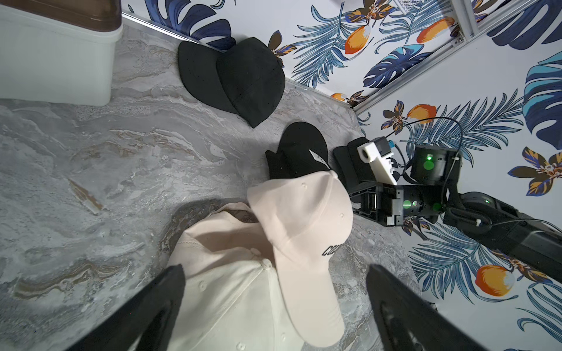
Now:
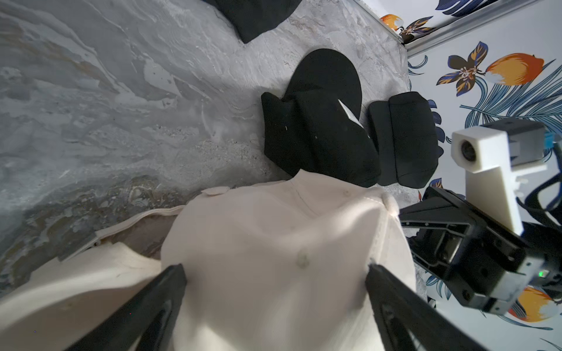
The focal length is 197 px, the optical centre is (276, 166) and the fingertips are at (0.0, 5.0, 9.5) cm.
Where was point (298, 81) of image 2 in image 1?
[283, 142]
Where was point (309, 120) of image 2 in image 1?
[291, 162]
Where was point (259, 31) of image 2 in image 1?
[260, 121]
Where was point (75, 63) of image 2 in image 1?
[185, 150]
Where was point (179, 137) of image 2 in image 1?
[228, 178]
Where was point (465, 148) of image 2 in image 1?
[364, 153]
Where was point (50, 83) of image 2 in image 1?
[177, 159]
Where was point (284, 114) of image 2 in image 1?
[278, 161]
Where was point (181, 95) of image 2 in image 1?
[226, 158]
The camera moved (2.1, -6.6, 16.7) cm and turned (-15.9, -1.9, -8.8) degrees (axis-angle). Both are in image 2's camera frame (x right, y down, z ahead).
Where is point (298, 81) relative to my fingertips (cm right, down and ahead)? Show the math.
In image 1: (283, 142)
Lens distortion: small
Without the rotation = (283, 142) rotated by (15.9, 1.9, 8.8) degrees = (299, 85)
Parallax in y = 85 - 81 = 4 px, too small to triangulate
Estimated depth ≈ 28.3 cm
Right of the camera ≈ 3.2 cm
Down from the camera ≈ -11.4 cm
From the fingertips = (right, down, depth) - fingertips = (3.2, -11.4, 28.3) - (0.0, 5.0, 9.5) = (3.2, -16.4, 18.8) cm
Between the fingers? no
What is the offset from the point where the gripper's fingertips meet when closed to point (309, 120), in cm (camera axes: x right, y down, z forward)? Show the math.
In image 1: (291, 162)
Lens distortion: small, but non-square pixels can throw off triangulation
Estimated depth ≈ 23.3 cm
Right of the camera ≈ 3.9 cm
Down from the camera ≈ -5.0 cm
From the fingertips = (right, down, depth) - fingertips = (3.9, -5.0, 23.3) - (0.0, 5.0, 9.5) = (3.9, -10.0, 13.8) cm
Between the fingers? no
